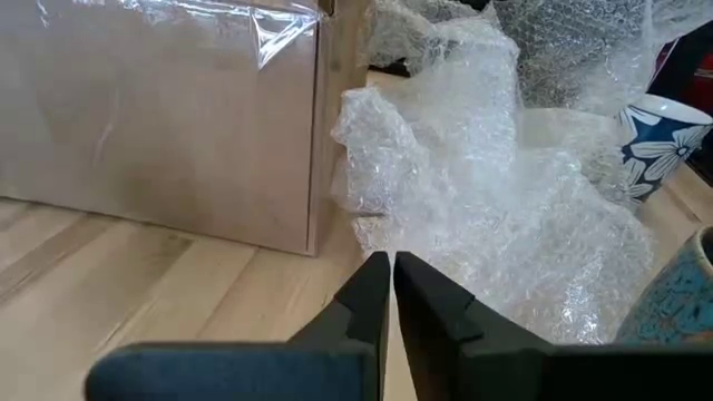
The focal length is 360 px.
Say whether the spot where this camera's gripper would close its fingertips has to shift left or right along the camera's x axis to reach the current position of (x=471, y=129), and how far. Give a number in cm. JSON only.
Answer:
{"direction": "right", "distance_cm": 6.5}

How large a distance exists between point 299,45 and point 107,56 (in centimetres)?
11.1

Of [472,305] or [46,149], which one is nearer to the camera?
[472,305]

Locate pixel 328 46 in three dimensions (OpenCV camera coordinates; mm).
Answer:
(-16, -78, 177)

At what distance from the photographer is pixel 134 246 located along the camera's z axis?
234 mm

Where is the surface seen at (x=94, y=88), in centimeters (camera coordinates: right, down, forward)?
(-15.6, -6.8, 20.9)

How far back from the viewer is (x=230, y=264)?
0.234 m

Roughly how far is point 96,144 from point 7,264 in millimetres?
86

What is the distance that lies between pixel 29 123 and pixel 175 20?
0.134 m

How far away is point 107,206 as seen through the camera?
0.253 metres

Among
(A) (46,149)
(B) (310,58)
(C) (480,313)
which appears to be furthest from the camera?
(A) (46,149)

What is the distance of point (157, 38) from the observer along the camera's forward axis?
18.7cm

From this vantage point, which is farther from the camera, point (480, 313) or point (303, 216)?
point (303, 216)

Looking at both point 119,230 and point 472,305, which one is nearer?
point 472,305

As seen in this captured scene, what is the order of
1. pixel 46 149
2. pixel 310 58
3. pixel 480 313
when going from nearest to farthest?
pixel 480 313 → pixel 310 58 → pixel 46 149

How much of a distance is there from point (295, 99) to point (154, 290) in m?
0.139

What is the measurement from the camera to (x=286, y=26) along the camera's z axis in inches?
6.78

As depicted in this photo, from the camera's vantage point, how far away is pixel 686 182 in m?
0.401

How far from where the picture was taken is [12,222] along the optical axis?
24.1 cm

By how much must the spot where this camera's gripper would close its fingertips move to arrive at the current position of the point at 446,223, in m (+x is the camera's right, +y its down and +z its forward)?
(0.046, -0.007, 0.127)

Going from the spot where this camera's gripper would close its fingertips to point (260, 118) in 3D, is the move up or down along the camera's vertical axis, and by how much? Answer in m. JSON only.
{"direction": "up", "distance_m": 0.067}

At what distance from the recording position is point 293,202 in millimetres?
229

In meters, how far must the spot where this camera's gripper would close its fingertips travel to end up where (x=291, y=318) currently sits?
0.120

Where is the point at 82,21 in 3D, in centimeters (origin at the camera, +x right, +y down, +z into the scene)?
(-14.6, -9.6, 18.8)

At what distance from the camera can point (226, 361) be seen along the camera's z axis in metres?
0.035

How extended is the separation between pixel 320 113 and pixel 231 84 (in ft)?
0.165

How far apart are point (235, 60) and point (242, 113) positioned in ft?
0.092
